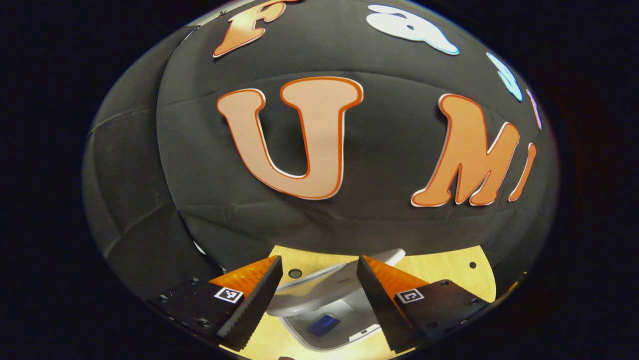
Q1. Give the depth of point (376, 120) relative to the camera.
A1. 10.5 in.

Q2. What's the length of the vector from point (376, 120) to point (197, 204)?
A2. 24.2 in.

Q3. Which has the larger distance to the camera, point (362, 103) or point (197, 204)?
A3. Point (197, 204).

